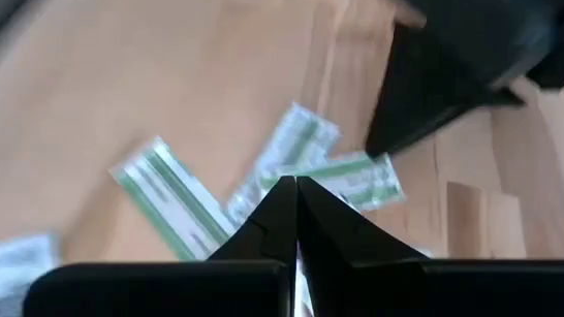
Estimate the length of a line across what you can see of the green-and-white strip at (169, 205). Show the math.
Physical size ~ 3.4 cm
Opposite edges: (150, 221), (199, 182)
Size in the image = sqrt((199 - 150)**2 + (221 - 182)**2) = 63 px
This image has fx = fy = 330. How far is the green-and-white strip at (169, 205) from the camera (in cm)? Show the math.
Distance = focal length * physical size / size in the image = 330 * 3.4 / 63 = 17.8 cm
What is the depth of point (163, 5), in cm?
26.6
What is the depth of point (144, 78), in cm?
23.0
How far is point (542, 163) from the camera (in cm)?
21.7
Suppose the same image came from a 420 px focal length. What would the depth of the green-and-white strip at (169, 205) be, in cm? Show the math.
Distance = focal length * physical size / size in the image = 420 * 3.4 / 63 = 22.7 cm
